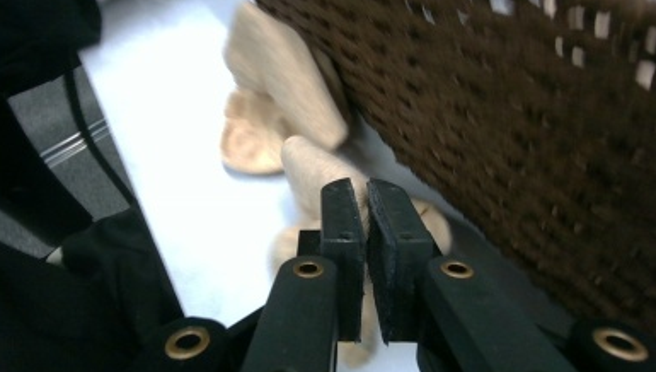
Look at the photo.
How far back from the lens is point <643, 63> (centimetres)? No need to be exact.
8 cm
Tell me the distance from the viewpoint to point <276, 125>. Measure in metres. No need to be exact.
0.23 m
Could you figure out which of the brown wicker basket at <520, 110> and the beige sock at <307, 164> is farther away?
the beige sock
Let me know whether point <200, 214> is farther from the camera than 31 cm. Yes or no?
no
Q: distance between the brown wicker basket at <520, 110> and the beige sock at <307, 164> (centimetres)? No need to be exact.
8 cm
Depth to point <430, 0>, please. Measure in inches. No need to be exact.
5 in
